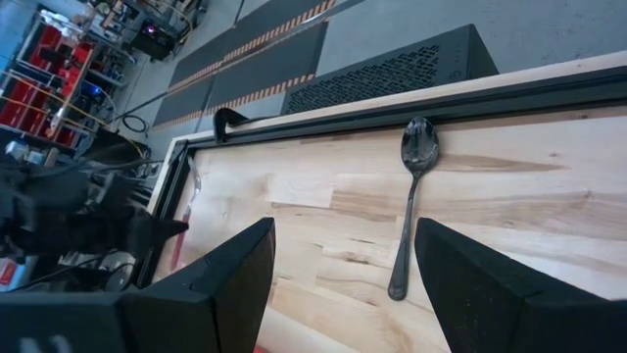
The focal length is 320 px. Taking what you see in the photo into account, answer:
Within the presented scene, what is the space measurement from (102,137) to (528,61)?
3661mm

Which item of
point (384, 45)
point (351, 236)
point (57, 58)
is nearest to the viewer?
point (351, 236)

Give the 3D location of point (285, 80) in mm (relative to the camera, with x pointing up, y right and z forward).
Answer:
(690, -227, 2217)

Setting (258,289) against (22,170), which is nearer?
(258,289)

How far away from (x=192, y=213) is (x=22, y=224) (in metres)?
0.262

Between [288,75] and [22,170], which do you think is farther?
[288,75]

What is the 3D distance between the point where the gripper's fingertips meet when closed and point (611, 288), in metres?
0.196

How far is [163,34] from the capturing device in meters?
4.528

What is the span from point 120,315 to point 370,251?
30.0cm

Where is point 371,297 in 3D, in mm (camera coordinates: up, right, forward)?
(-112, 51, 301)

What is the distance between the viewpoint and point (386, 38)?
5.504 ft

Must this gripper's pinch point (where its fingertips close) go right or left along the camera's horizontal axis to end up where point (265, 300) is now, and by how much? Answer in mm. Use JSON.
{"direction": "left", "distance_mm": 26}

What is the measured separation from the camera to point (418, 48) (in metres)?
0.732

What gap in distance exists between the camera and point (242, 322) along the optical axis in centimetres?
7.3

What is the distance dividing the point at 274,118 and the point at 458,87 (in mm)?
300

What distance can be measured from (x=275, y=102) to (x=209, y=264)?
222.1 cm

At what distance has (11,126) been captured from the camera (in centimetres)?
430.4

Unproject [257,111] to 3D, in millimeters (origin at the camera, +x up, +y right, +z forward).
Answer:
(503, -449, 2338)

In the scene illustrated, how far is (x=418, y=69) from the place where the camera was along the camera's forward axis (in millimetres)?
709

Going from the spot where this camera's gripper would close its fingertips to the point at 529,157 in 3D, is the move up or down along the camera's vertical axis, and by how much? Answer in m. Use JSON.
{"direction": "up", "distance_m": 0.036}

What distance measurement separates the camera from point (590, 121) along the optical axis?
22.9 cm

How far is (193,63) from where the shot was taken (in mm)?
3870

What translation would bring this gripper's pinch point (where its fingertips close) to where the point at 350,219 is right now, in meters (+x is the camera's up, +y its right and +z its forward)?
(-0.025, 0.025, 0.240)

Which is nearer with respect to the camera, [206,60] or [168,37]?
[206,60]

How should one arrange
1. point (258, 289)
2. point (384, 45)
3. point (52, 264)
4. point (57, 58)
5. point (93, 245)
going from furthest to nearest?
point (57, 58) > point (384, 45) > point (52, 264) > point (93, 245) > point (258, 289)

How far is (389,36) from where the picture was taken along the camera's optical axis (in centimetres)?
167.2

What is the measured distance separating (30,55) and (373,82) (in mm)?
5446
